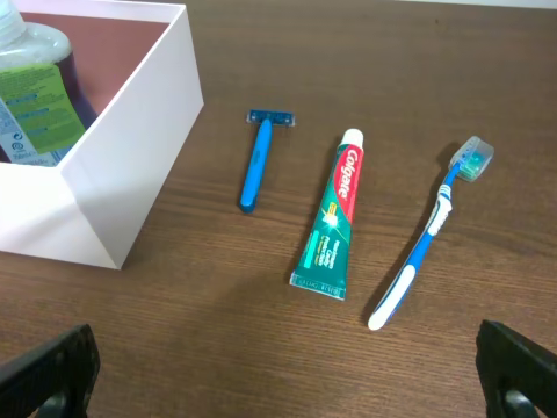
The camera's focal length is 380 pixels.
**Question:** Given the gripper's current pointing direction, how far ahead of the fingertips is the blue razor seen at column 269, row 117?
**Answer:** Still 271 millimetres.

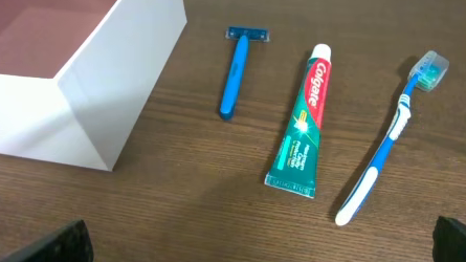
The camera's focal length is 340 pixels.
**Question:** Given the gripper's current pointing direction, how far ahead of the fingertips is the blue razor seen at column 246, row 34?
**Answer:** Still 271 millimetres.

